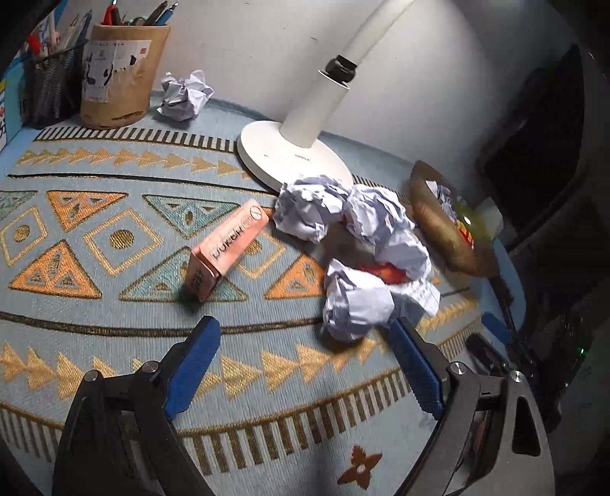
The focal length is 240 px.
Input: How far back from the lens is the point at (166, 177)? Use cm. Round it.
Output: 17 centimetres
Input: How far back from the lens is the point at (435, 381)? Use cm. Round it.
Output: 6 centimetres
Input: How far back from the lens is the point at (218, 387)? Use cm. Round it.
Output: 11 centimetres
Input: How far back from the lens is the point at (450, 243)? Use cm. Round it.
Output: 30 centimetres
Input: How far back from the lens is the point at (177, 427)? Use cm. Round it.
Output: 9 centimetres
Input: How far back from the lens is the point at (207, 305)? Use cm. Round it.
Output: 14 centimetres
